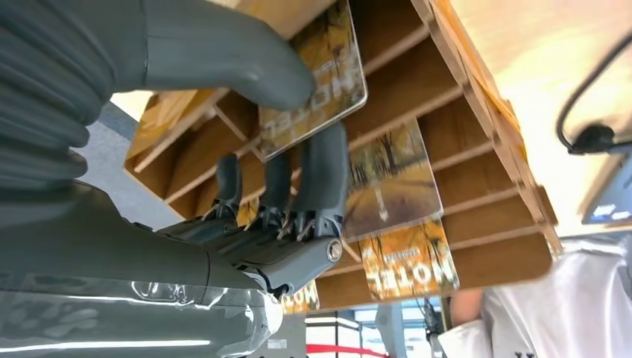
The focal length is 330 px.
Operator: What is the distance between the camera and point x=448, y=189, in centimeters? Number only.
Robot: 18.7
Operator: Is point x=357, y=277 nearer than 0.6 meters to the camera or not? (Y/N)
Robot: Y.
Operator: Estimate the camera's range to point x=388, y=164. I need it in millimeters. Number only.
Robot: 182
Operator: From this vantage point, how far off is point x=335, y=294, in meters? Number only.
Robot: 0.277
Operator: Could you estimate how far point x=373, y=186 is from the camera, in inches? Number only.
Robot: 7.3
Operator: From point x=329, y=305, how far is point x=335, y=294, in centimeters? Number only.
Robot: 1.0
